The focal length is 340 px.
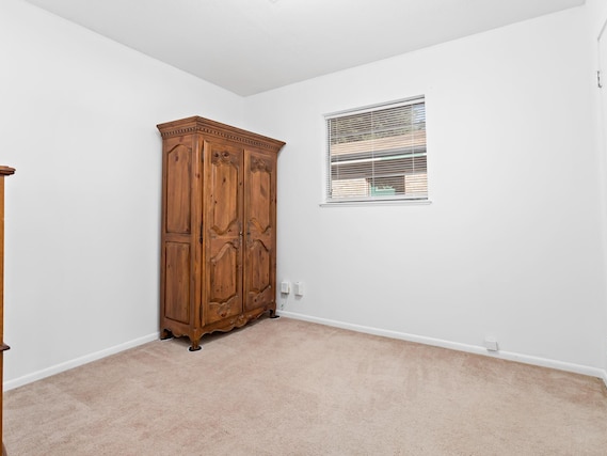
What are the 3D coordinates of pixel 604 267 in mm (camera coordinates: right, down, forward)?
(1978, 260, 2310)

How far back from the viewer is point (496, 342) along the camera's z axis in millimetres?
2636

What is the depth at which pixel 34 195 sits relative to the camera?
7.20 feet

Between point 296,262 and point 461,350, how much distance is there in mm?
1721

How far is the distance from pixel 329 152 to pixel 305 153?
25cm

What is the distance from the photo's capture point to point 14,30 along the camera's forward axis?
6.94 ft

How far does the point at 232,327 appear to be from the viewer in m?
3.08

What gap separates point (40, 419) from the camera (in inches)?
67.9

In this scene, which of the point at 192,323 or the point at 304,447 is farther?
the point at 192,323

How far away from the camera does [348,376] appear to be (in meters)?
2.28

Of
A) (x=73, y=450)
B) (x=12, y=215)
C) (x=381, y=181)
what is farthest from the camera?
(x=381, y=181)

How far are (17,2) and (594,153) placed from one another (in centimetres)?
395

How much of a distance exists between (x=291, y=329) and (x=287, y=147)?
6.26 ft

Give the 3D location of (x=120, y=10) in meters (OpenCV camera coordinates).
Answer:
(-1.29, -1.52, 2.32)

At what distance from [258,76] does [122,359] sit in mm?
2881

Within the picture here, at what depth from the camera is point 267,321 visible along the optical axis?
3.49 meters

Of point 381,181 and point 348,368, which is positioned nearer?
point 348,368

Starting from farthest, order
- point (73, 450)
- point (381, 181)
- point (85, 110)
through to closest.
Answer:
point (381, 181), point (85, 110), point (73, 450)

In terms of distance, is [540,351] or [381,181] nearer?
[540,351]

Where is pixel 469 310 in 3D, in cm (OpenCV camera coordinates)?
(132, 66, 275)

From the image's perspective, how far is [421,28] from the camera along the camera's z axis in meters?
2.66

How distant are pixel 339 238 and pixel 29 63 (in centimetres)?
276

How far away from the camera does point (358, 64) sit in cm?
326
